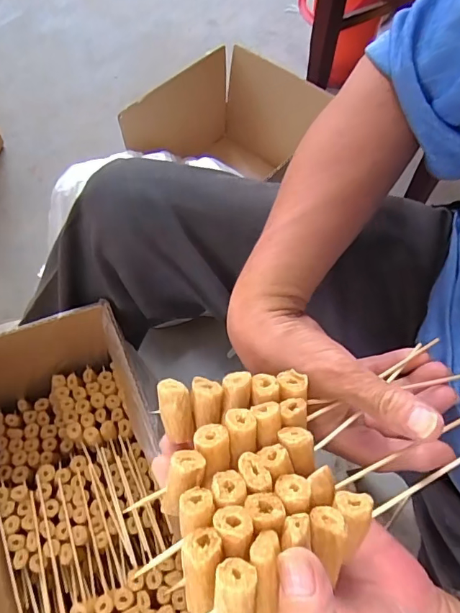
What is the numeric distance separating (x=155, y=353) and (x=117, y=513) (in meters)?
0.30

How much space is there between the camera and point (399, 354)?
0.34 m

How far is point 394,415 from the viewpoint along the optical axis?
26.3 centimetres

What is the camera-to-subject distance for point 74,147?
1.06m

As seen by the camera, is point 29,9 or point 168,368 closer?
point 168,368

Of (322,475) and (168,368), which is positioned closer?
(322,475)

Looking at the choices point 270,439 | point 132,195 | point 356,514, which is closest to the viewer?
point 356,514

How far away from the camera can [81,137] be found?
3.488 feet

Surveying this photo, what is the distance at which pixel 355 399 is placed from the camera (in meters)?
0.28

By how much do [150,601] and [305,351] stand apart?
35.0 centimetres

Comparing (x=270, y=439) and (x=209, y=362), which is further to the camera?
(x=209, y=362)

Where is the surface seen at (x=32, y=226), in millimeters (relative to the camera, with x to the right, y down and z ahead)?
(-407, -165, 926)

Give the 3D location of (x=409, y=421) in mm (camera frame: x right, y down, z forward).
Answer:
(98, 62, 258)

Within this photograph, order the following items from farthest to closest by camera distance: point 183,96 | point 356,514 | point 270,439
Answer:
point 183,96 → point 270,439 → point 356,514

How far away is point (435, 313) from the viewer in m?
0.38

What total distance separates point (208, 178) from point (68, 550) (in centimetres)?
42.2

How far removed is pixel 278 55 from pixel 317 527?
1.36 metres

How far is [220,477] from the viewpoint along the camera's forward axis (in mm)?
231

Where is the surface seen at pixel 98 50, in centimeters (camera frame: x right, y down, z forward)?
(-38.5, -74.8, 127.7)

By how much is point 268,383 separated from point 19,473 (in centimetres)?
42.9

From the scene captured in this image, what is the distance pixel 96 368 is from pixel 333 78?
36.96 inches

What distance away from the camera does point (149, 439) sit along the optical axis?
446 mm

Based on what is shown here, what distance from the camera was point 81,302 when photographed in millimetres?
493
